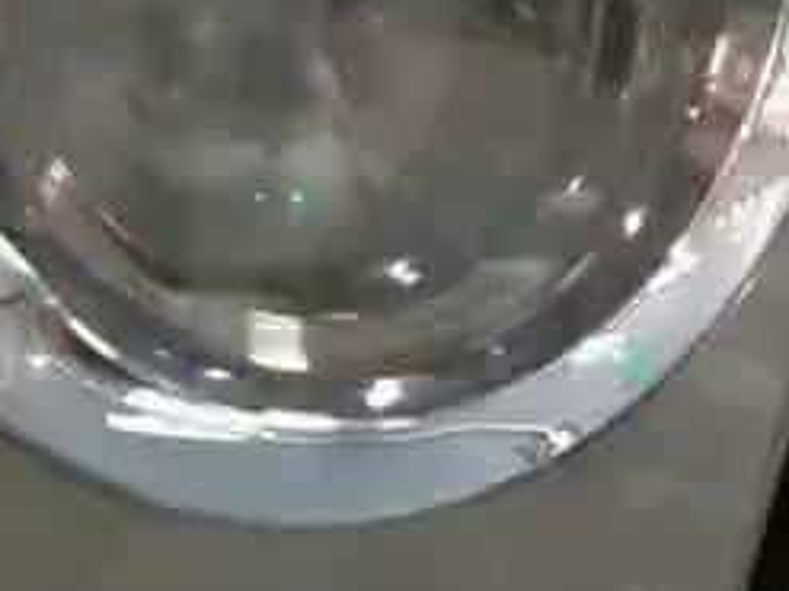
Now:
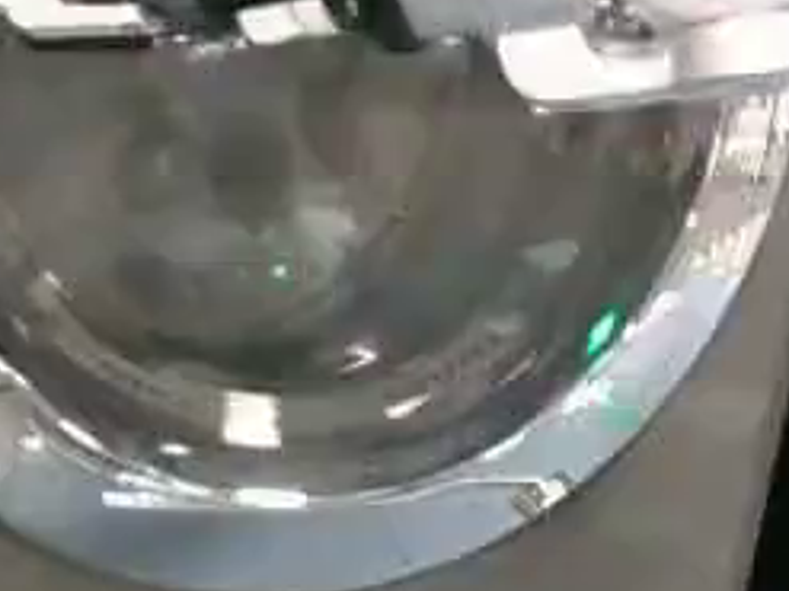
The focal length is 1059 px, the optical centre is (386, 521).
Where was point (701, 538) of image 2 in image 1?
[716, 494]
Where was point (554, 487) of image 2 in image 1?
[563, 437]
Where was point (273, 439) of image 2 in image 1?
[292, 363]
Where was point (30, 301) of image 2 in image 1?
[47, 211]
